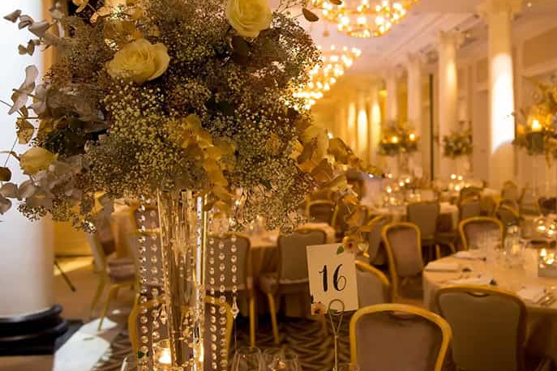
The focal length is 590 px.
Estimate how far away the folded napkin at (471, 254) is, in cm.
457.6
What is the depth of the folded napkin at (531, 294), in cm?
342.0
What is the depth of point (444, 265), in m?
4.230
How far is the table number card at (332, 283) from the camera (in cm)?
140.6
